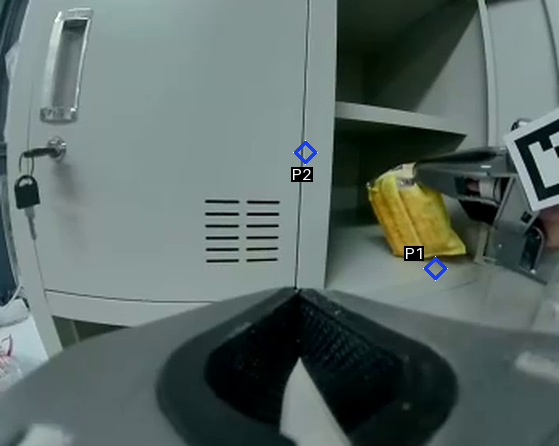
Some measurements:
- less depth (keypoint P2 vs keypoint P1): keypoint P2
